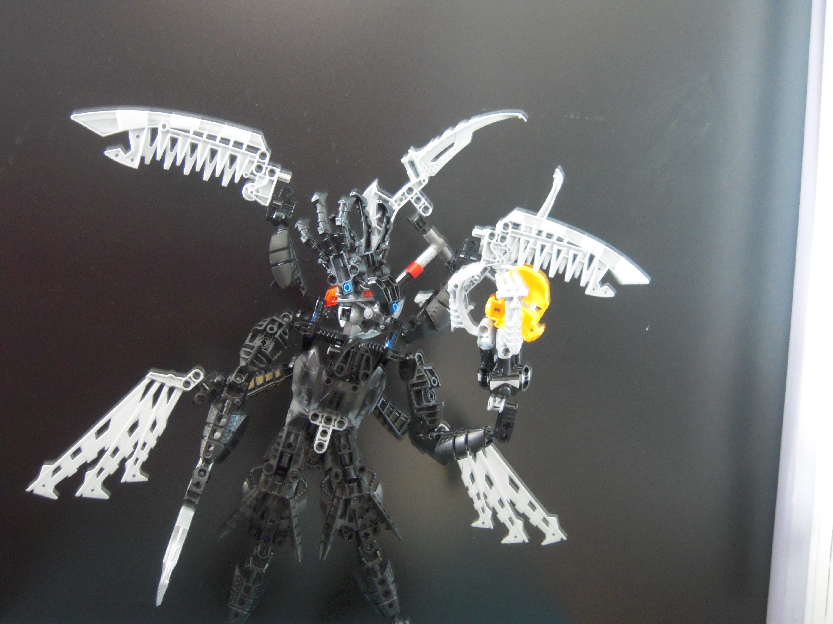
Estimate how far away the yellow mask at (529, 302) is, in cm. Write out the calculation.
Endpoints: (525, 265), (526, 341)
Real span ≈ 4.9 cm
Apparent span = √((526 - 525)² + (341 - 265)²) = 76 px
Focal length ≈ 890 px
Depth = focal length × real span / apparent span = 890 × 4.9 / 76 = 57.4 cm
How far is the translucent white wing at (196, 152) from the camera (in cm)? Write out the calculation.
Endpoints: (72, 114), (290, 178)
Real span ≈ 13.6 cm
Apparent span = √((290 - 72)² + (178 - 114)²) = 227 px
Depth = focal length × real span / apparent span = 890 × 13.6 / 227 = 53.3 cm
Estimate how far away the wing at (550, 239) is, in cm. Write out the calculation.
Endpoints: (557, 166), (649, 282)
Real span ≈ 9.8 cm
Apparent span = √((649 - 557)² + (282 - 166)²) = 148 px
Depth = focal length × real span / apparent span = 890 × 9.8 / 148 = 58.9 cm
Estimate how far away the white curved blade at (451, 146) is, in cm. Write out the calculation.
Endpoints: (392, 218), (502, 110)
Real span ≈ 9.8 cm
Apparent span = √((502 - 392)² + (218 - 110)²) = 154 px
Depth = focal length × real span / apparent span = 890 × 9.8 / 154 = 56.6 cm
